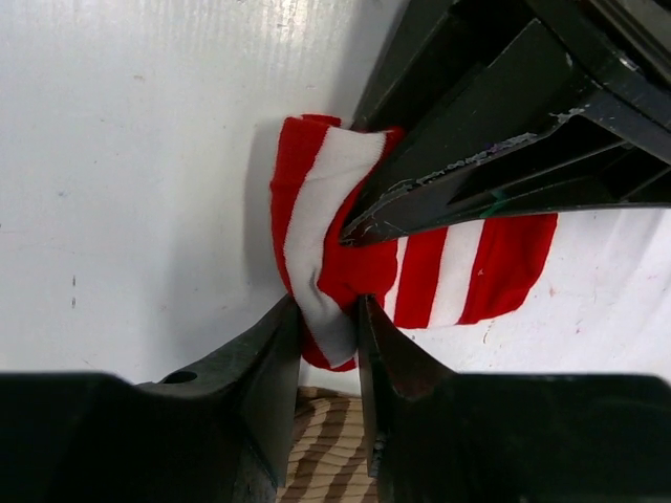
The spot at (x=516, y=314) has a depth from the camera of 214 mm.
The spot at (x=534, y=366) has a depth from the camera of 236 mm.
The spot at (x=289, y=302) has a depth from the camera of 129 mm.
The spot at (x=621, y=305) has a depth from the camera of 243 mm.
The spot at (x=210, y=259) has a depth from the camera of 147 mm.
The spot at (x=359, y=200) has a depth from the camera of 120 mm.
